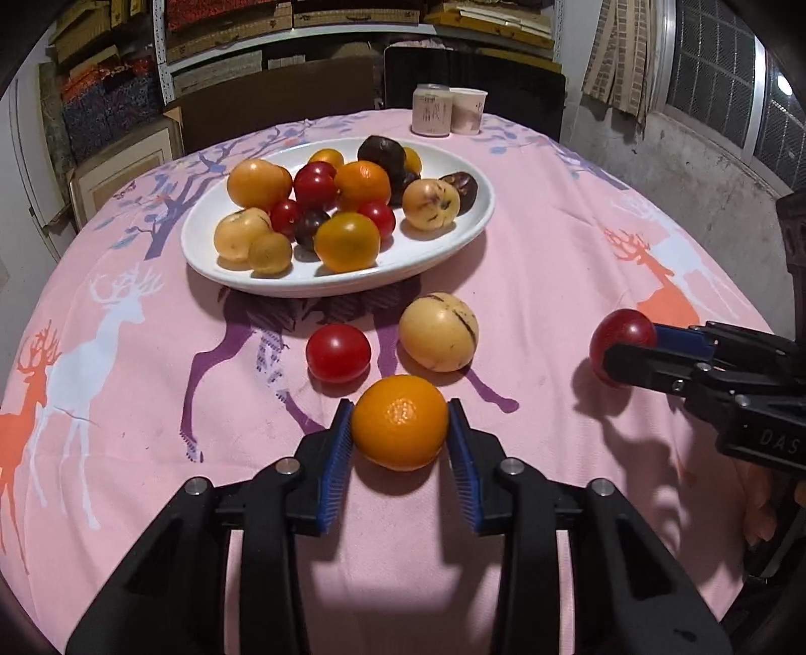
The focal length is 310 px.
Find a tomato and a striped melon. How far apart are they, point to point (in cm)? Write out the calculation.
Tomato: pixel (338, 353), depth ≈ 13.7 cm
Striped melon: pixel (439, 331), depth ≈ 13.9 cm
Offset in the image plane ≈ 4.6 cm
Depth offset = 13.9 − 13.7 = 0.2 cm
Straight-line distance = √(offset in the image plane² + depth offset²) = √(4.6² + 0.2²) = 4.6 cm
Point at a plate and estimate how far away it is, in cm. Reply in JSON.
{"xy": [454, 242], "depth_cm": 16.5}
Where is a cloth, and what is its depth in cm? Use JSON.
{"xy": [529, 282], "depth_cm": 20.0}
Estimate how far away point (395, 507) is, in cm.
11.3
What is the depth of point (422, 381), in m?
0.118
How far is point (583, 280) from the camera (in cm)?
20.2
